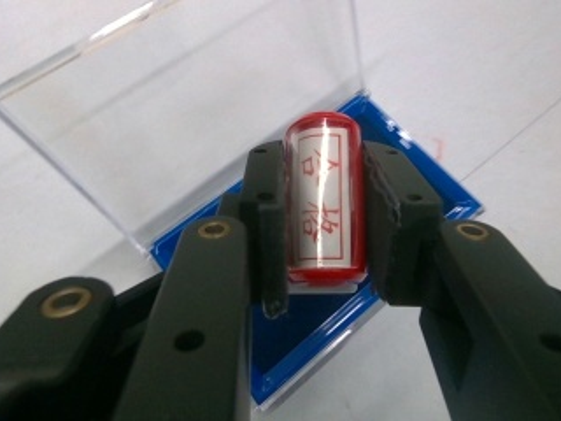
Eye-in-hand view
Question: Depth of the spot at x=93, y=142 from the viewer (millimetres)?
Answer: about 212mm

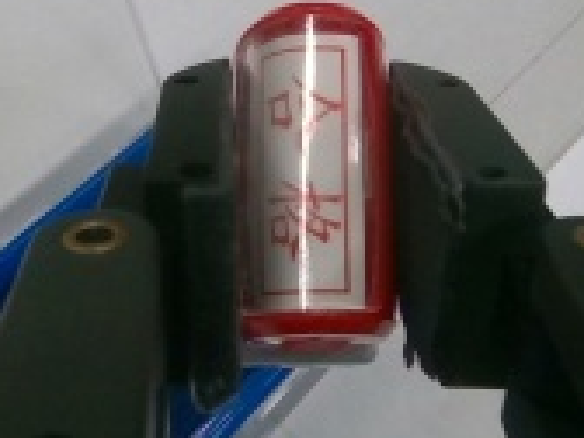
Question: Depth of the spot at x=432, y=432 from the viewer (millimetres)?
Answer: about 218mm

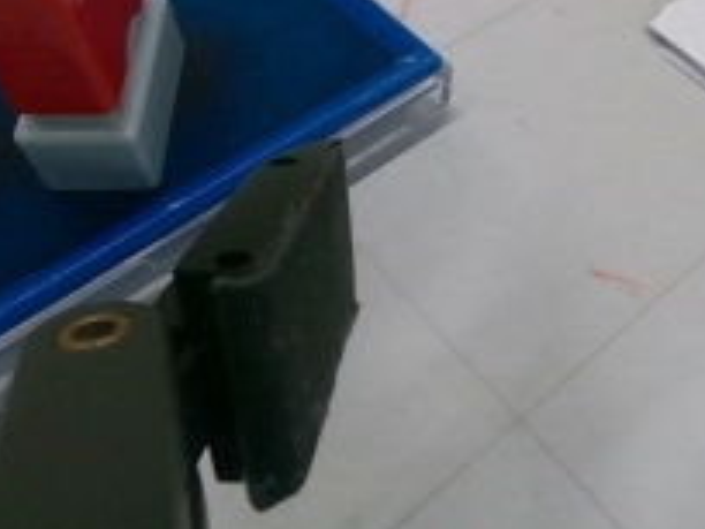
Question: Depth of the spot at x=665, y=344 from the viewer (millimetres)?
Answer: about 158mm

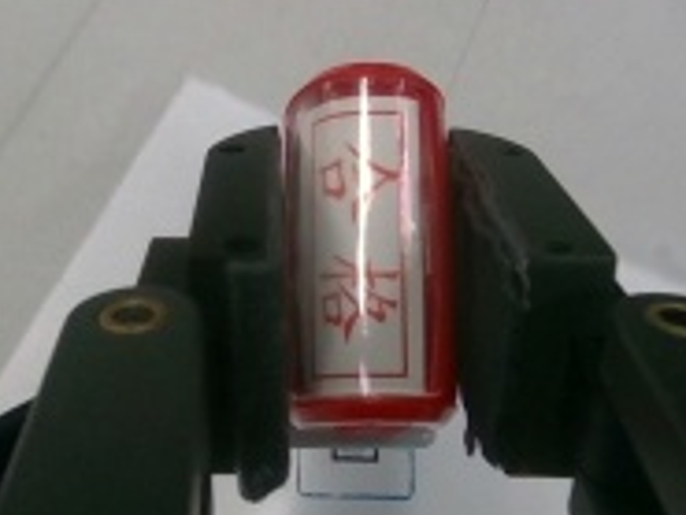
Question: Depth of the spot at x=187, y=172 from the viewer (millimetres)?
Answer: about 188mm

